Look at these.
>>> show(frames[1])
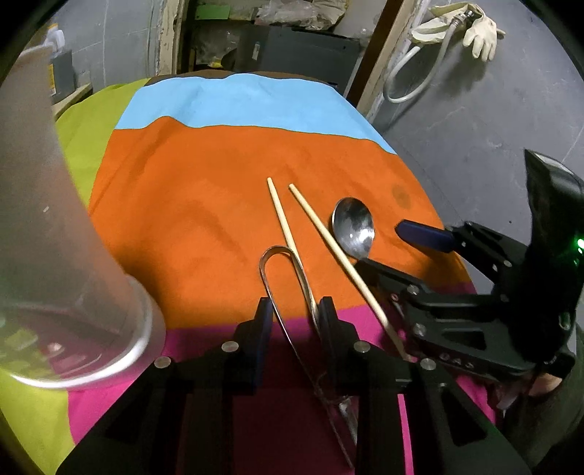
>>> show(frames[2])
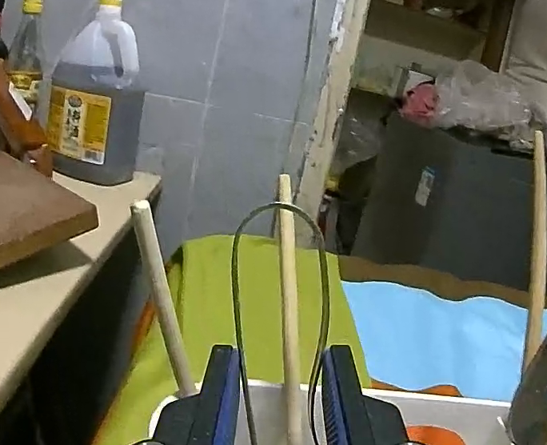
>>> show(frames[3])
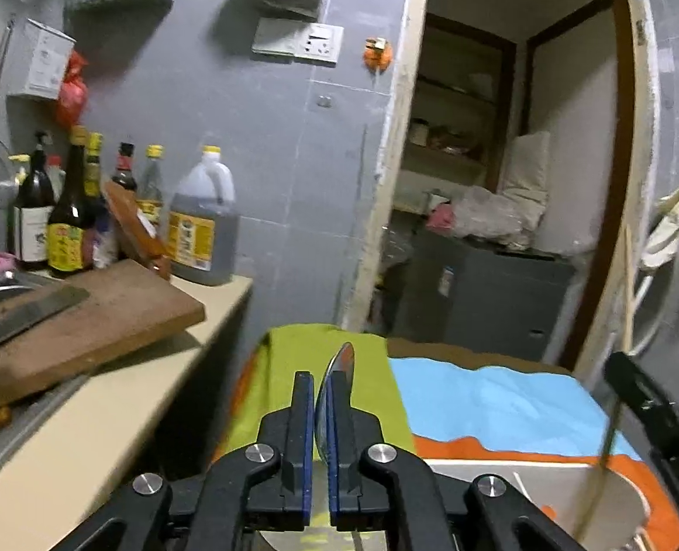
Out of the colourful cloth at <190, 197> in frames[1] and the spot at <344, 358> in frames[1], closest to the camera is the spot at <344, 358> in frames[1].
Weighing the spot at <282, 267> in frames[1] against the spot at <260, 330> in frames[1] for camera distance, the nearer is the spot at <260, 330> in frames[1].
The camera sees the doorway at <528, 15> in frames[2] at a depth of 153.4 cm.
